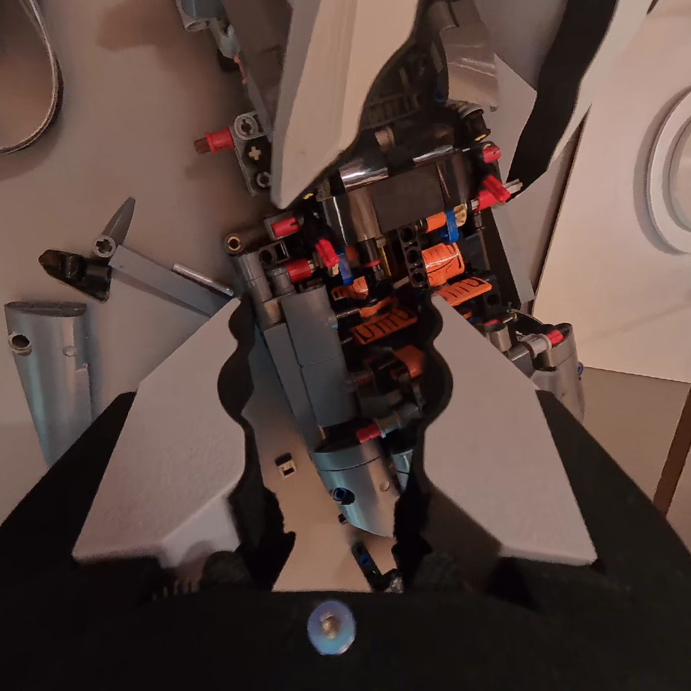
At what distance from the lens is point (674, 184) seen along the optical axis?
0.21 m

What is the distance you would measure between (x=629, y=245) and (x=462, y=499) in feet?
0.71

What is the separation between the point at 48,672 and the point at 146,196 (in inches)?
5.55

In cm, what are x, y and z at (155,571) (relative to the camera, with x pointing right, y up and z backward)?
(-2.7, -3.2, -6.0)

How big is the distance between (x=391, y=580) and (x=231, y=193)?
0.642 feet

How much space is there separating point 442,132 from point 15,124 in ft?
0.42

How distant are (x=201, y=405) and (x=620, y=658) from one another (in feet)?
0.25

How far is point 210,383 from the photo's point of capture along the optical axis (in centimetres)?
9.2

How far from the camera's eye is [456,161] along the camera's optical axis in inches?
5.34

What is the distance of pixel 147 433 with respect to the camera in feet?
0.26

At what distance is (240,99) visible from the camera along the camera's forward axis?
0.15m

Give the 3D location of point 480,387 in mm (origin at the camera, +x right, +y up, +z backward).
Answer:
(30, -9, -93)

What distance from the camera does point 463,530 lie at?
2.65 inches

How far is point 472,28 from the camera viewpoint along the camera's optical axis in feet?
0.40

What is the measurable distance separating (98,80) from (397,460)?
0.16 metres

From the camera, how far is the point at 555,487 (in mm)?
72

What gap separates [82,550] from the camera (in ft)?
0.20

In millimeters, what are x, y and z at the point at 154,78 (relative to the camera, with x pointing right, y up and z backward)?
(-65, 91, -140)
